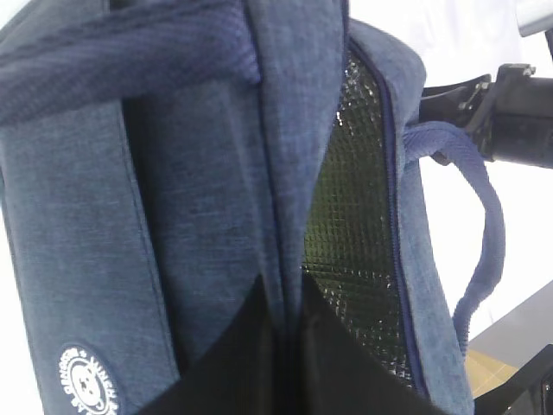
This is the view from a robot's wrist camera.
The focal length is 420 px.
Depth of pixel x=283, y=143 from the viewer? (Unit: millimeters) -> Maybe 94 mm.
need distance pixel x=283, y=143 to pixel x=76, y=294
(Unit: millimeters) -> Around 98 mm.
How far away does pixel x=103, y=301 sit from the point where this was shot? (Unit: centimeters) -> About 14.0 cm.
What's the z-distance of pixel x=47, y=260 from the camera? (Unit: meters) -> It's about 0.148 m away.
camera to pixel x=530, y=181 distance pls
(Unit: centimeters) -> Pixel x=530, y=181 sits about 54.4 cm away.
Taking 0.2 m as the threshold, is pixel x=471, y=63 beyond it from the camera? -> yes
